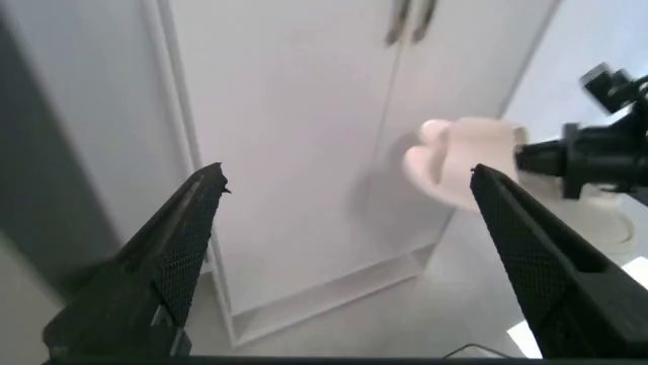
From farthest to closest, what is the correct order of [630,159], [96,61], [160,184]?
1. [160,184]
2. [96,61]
3. [630,159]

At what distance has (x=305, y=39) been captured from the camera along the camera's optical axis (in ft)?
1.114

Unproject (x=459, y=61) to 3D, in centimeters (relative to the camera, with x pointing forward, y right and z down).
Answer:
(46.0, 19.2, -17.8)

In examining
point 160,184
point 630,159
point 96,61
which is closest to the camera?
point 630,159

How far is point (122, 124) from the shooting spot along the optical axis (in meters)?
0.564

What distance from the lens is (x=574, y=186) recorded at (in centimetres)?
36.4

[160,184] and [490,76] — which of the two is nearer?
[490,76]

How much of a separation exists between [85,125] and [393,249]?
24.57 inches

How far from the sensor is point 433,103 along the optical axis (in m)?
0.492

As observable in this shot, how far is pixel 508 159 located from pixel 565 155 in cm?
5.5

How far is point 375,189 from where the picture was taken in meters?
0.555

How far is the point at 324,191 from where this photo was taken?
496mm

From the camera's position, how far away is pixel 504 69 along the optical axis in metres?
0.510

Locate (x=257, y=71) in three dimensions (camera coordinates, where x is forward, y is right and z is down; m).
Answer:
(0.337, -0.067, -0.120)

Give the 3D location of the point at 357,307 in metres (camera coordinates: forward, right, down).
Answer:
(0.779, 0.084, 0.283)

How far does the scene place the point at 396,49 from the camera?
0.400 m

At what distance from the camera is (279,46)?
332 mm

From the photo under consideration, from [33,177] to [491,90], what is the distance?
66.1 cm

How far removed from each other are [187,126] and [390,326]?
63.8 centimetres

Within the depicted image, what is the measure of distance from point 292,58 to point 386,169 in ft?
0.848

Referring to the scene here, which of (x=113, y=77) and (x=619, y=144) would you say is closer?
(x=619, y=144)

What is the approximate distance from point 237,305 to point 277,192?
0.854 feet

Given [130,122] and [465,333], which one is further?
[465,333]
